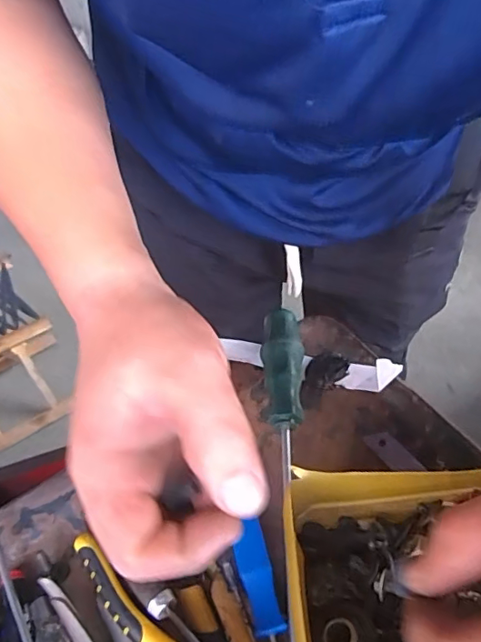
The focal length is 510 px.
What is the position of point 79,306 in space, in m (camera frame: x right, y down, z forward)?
(-0.077, -0.005, 0.250)

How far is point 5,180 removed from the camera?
285 millimetres

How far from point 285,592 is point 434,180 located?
38.3 cm

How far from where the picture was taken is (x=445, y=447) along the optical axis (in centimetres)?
34.4

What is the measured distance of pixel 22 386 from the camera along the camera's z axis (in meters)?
1.337

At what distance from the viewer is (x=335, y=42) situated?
0.217 metres

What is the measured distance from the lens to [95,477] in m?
0.202

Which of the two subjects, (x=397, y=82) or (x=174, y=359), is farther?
(x=397, y=82)

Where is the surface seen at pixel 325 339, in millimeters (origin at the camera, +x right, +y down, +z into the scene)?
(69, 17, 415)

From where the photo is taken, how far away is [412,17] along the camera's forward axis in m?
0.213

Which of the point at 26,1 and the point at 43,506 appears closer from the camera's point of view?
the point at 26,1

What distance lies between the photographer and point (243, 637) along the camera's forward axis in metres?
0.281

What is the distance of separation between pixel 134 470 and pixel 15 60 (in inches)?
8.98

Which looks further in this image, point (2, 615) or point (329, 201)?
point (329, 201)

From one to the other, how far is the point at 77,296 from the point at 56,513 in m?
0.176

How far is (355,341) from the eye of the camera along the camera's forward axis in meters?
0.409

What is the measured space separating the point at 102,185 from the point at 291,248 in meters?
0.276

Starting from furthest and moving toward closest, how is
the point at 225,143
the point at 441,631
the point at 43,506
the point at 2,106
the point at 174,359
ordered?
the point at 225,143 → the point at 43,506 → the point at 2,106 → the point at 174,359 → the point at 441,631

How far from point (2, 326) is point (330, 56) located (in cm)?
100.6

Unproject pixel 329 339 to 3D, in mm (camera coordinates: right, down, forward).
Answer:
(72, 17, 413)

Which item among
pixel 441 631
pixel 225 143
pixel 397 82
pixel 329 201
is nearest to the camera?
pixel 441 631

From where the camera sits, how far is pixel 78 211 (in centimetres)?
26.6

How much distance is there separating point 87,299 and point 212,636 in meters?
0.204
